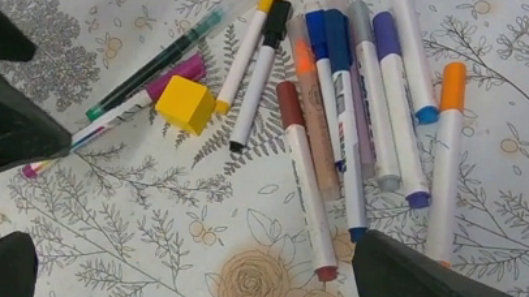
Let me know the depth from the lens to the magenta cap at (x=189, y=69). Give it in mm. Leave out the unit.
368
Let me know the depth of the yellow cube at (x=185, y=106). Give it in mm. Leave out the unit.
343
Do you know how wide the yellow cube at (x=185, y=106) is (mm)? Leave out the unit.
33
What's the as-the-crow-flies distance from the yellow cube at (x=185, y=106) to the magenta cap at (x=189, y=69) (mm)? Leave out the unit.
37
